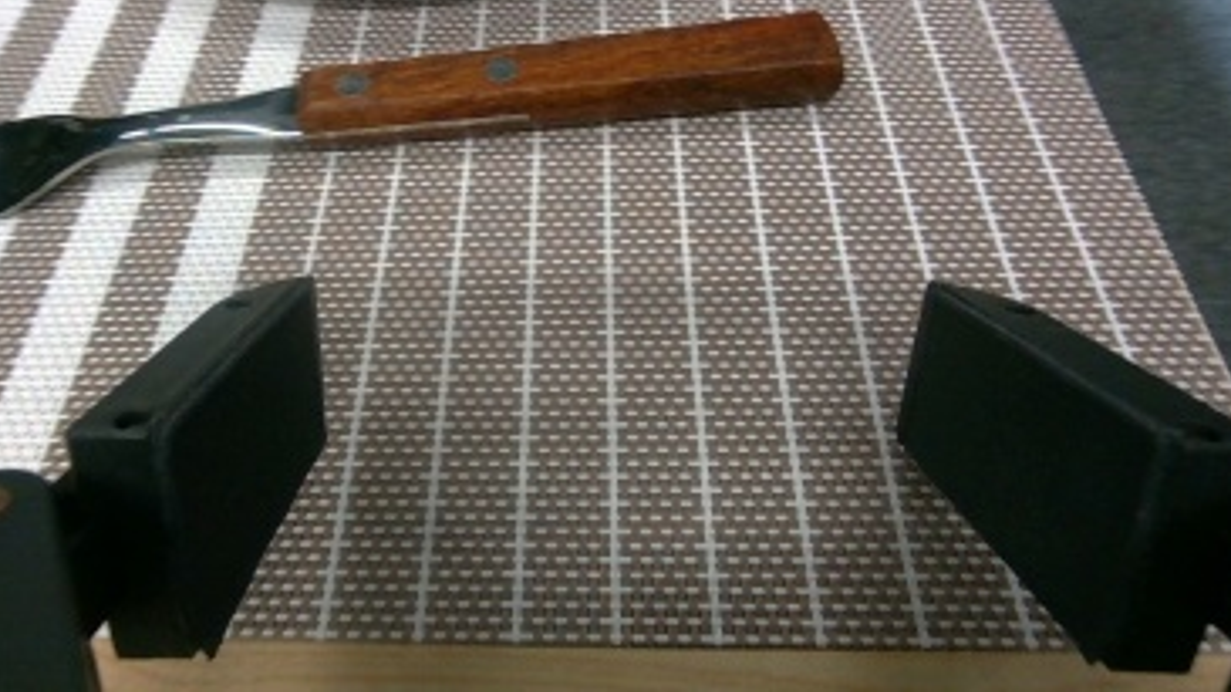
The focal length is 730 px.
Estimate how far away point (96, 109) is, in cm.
14.7
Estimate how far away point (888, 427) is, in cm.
10.4
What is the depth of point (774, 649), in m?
0.090
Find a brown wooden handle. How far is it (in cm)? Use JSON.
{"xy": [763, 59], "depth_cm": 12.8}
